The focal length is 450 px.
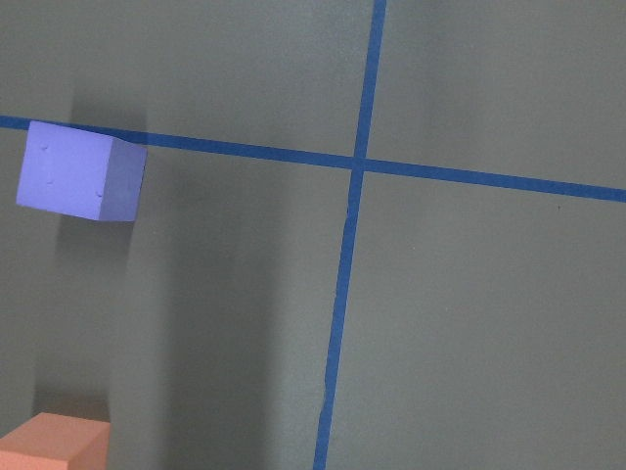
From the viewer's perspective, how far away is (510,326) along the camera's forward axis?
0.370 m

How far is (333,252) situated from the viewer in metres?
0.372

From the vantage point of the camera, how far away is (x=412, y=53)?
1.205 ft

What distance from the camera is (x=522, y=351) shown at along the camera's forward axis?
37.0 centimetres

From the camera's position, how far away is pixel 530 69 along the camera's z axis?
14.38 inches

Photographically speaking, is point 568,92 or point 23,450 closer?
point 23,450

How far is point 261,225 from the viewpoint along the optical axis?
37.3cm

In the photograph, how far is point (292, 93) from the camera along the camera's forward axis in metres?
0.370

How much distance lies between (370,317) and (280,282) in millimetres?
79

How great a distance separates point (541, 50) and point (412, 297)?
22.5 centimetres

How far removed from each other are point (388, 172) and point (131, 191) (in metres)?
0.206

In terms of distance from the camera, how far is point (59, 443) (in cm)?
33.9

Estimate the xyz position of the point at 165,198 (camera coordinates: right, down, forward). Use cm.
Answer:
(-12.1, -3.0, 37.5)

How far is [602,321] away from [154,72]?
1.377 ft

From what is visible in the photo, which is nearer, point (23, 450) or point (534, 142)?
point (23, 450)

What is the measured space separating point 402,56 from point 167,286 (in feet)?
0.883

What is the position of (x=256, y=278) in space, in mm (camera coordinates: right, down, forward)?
(-45, 36, 374)

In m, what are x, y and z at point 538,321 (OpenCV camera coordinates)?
(0.185, 0.071, 0.369)

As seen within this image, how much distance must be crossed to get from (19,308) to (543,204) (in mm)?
442

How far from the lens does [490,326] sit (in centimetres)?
37.0
